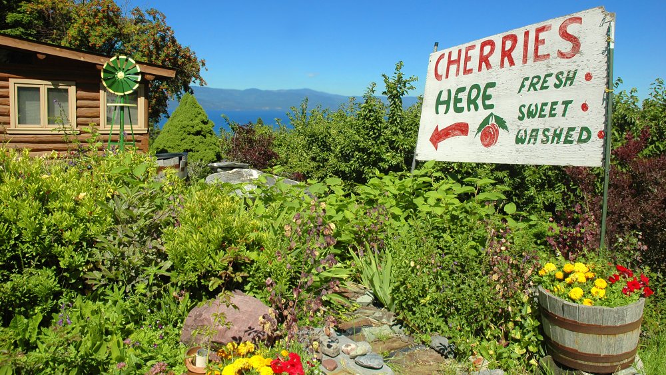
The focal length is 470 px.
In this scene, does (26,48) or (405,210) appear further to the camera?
(26,48)

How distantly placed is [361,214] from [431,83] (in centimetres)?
250

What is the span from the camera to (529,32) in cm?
527

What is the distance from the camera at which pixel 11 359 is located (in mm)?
2670

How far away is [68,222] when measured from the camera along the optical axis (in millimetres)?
3486

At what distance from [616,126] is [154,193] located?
5.75 m

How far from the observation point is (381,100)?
8148 millimetres

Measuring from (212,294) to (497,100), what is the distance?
3.88 m

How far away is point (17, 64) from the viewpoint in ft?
36.7

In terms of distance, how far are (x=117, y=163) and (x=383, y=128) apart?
463 centimetres

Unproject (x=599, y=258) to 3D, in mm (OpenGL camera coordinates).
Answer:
(2088, -558, -3668)

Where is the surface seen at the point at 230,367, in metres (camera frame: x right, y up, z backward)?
(-0.55, -0.97, -2.53)

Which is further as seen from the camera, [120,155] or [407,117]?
[407,117]

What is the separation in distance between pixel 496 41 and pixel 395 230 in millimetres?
2699

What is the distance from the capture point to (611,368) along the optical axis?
3131 millimetres

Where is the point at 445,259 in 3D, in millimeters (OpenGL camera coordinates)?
(915, -586, -3818)

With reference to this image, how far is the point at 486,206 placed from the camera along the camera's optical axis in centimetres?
460

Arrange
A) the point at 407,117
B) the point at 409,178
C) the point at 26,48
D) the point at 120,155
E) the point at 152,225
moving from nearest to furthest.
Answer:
the point at 152,225 < the point at 120,155 < the point at 409,178 < the point at 407,117 < the point at 26,48

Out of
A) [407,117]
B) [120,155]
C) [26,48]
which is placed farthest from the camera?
[26,48]

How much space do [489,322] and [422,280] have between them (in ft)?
1.91

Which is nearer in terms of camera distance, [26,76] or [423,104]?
[423,104]

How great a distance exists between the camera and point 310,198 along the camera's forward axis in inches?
207

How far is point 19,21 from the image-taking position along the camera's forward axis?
2466 centimetres
